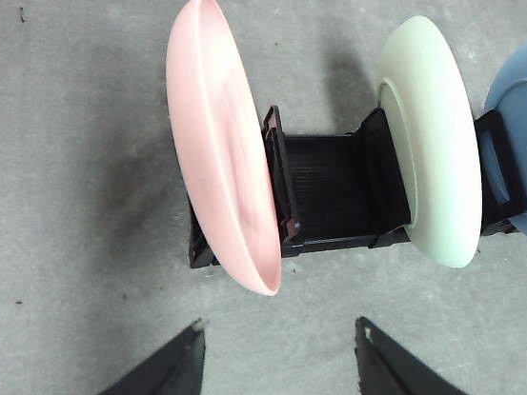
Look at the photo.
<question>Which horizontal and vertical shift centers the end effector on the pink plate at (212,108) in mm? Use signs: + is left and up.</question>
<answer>+35, +52</answer>
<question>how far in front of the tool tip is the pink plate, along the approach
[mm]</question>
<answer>112</answer>
